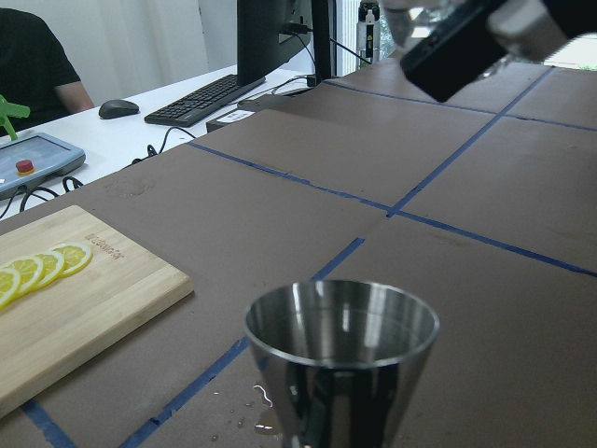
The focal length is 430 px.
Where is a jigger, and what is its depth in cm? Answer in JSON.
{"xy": [340, 347], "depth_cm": 13.4}
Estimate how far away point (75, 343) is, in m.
0.349
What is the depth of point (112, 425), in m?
0.305
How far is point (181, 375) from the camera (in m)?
0.339
